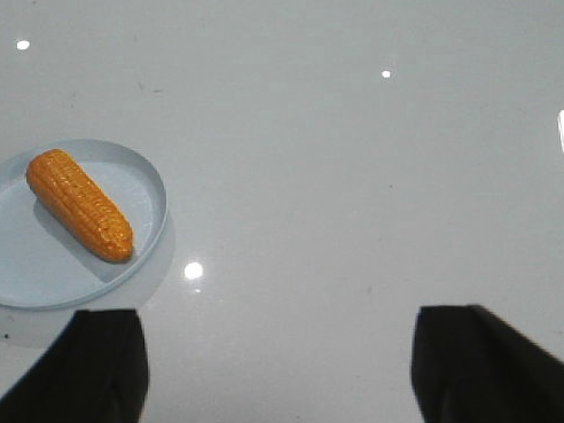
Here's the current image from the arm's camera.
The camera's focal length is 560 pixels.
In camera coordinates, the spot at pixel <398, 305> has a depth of 18.1 inches.
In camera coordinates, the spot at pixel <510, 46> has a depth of 26.8 inches.
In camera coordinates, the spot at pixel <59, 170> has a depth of 19.1 inches.
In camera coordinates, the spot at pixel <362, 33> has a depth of 27.3 inches.
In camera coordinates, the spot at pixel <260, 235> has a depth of 19.7 inches.
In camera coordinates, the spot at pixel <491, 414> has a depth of 3.3 inches.
